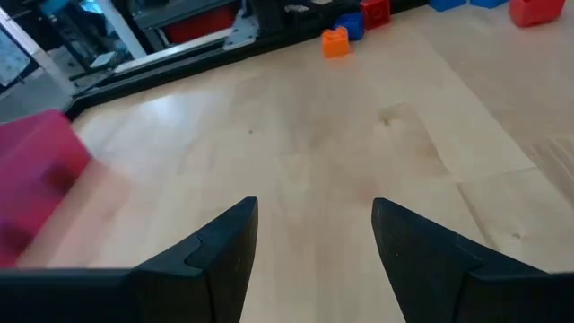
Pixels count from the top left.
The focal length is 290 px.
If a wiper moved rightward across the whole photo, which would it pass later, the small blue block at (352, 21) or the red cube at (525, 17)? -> the red cube
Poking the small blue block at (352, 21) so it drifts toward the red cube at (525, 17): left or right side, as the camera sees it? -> left
